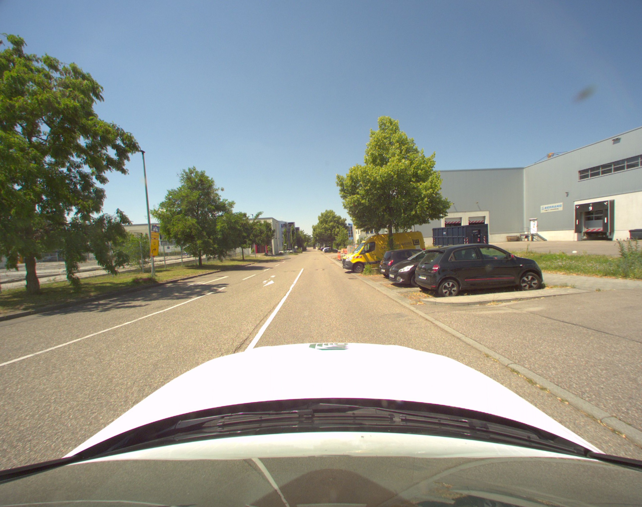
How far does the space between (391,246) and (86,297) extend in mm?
14795

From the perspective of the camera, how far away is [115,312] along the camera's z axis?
7.38 metres

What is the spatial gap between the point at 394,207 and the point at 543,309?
29.1 ft

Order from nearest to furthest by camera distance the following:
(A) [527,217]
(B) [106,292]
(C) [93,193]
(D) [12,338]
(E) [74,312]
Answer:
(D) [12,338]
(E) [74,312]
(C) [93,193]
(B) [106,292]
(A) [527,217]

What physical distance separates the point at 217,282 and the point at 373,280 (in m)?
9.03

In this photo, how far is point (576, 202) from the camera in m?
29.6

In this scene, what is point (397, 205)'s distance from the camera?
1314 centimetres

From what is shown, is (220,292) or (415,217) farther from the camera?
(415,217)

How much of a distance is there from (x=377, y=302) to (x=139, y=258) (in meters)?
17.2

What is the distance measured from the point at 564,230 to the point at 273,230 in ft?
181

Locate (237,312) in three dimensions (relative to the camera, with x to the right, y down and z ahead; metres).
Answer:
(-2.46, 1.67, 6.68)

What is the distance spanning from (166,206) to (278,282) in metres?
13.9

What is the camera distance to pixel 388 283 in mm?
10893

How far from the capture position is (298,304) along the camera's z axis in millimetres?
7497

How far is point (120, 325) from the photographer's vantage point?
19.5 feet

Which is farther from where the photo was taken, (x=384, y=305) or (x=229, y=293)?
(x=229, y=293)

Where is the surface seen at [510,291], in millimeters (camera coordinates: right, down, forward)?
(5170, 1103, 6710)

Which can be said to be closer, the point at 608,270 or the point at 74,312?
the point at 74,312

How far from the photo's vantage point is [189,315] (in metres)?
6.66

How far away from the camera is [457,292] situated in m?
7.10

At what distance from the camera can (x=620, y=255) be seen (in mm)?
8513

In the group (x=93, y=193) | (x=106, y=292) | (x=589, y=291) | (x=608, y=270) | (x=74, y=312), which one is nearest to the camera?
(x=589, y=291)

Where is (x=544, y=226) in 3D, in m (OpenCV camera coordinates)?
(31.48, -3.70, 34.54)
